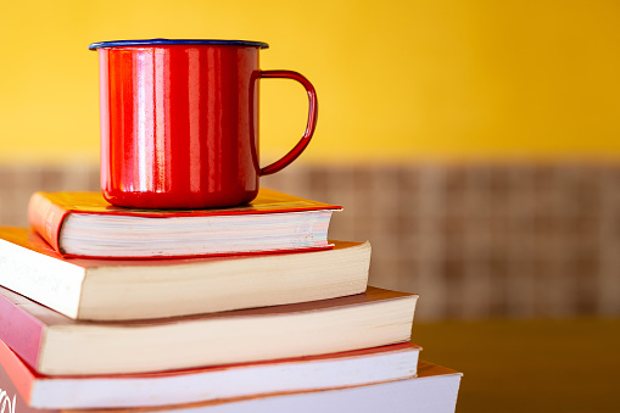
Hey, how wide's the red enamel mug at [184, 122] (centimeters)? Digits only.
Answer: 8.0
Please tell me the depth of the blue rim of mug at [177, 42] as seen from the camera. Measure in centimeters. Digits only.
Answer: 66.3
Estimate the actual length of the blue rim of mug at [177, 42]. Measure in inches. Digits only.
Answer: 3.4
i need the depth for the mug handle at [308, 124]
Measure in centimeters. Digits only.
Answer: 71.3
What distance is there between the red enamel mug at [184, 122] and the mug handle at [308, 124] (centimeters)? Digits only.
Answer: 7.5
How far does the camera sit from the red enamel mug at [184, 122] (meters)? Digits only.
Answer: 0.669
